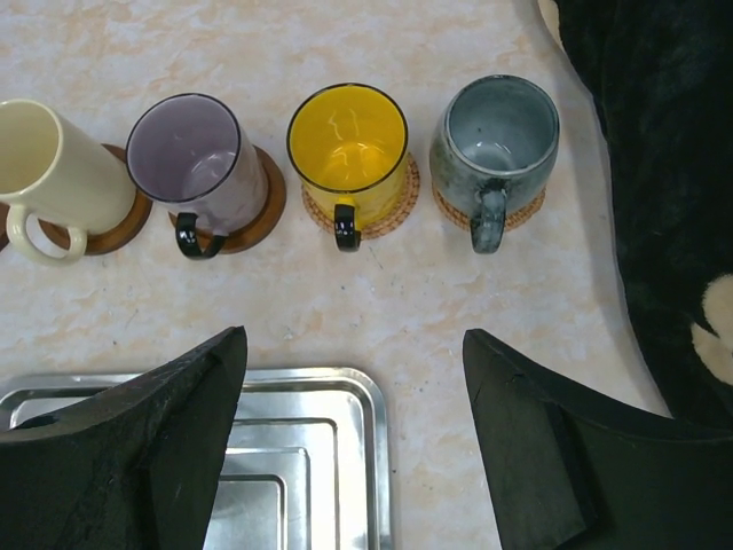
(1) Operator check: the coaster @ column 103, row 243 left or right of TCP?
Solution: left
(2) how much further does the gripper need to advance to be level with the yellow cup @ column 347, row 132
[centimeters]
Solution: 25.9
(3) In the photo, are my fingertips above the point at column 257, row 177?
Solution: no
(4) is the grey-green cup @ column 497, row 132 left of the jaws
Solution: no
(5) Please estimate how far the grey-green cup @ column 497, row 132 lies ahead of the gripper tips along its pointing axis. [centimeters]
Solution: 25.7
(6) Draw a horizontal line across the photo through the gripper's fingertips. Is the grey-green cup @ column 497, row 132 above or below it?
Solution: above
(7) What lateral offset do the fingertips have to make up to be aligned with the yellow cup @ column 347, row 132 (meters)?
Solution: left by 0.011
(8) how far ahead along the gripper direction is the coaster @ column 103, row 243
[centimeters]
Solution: 20.7
